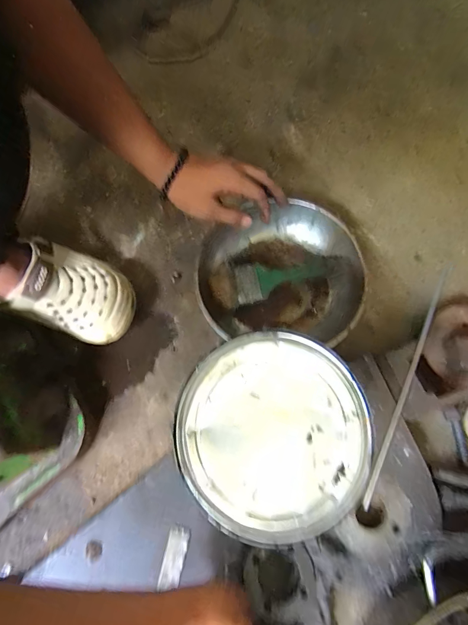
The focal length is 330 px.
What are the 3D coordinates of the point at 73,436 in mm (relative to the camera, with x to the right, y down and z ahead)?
(-205, 158, 422)

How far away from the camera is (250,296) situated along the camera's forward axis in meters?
0.50

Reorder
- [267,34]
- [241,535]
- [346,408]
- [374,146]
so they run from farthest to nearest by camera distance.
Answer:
[267,34], [374,146], [346,408], [241,535]

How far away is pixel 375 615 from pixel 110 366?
46.0 centimetres

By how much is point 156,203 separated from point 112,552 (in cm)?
52.7

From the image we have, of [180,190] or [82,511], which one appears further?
[82,511]

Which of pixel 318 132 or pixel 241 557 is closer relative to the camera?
pixel 241 557

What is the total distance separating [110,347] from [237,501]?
0.32 meters

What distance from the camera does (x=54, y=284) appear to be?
46.5 cm

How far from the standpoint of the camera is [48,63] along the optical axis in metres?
0.31

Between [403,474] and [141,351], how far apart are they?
0.39m

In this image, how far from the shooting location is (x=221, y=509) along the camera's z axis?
0.25 m

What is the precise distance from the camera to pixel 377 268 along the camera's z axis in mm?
553

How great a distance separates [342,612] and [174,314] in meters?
0.44

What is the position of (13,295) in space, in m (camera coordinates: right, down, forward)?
(-0.294, -0.022, 0.441)

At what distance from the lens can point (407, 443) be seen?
1.420ft

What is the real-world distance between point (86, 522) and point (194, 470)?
0.872 feet

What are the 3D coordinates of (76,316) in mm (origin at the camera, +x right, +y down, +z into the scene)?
(-219, 5, 462)

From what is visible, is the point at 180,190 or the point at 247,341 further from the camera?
the point at 180,190

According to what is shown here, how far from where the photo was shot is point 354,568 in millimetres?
394

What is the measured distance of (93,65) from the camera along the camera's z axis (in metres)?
0.30

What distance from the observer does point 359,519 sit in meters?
0.41

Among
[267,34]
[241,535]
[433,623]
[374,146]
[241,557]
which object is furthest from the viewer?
[267,34]
